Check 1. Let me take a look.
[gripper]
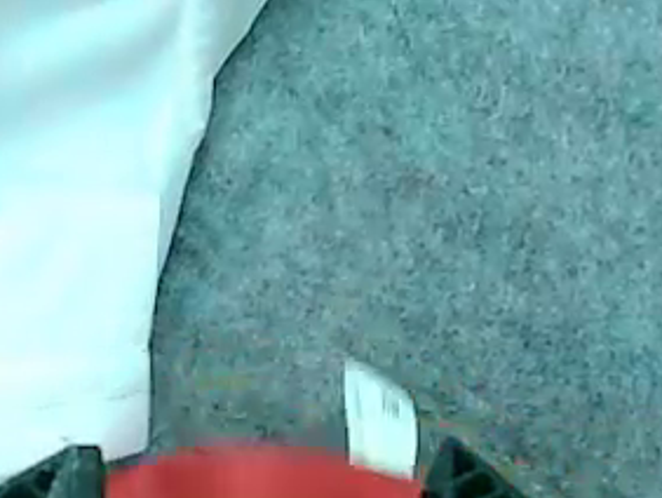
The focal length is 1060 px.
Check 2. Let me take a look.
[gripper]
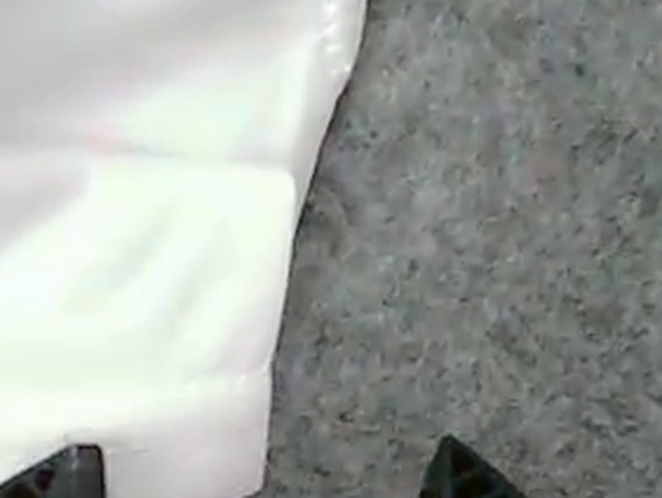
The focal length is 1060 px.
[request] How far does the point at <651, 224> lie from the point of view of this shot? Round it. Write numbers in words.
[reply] Seventeen centimetres
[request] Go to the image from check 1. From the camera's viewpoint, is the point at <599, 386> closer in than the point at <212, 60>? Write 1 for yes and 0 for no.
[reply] 0
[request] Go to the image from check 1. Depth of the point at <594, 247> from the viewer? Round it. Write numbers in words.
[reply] Twenty-two centimetres
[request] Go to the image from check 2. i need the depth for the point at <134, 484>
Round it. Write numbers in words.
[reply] Twelve centimetres
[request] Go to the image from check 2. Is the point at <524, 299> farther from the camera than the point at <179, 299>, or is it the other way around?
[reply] The point at <524, 299>
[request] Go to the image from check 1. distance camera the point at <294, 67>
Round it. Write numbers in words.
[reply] Twenty centimetres
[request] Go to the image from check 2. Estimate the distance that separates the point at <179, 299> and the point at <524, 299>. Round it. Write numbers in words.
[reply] Six centimetres
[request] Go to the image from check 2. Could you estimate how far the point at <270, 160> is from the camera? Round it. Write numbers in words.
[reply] Thirteen centimetres
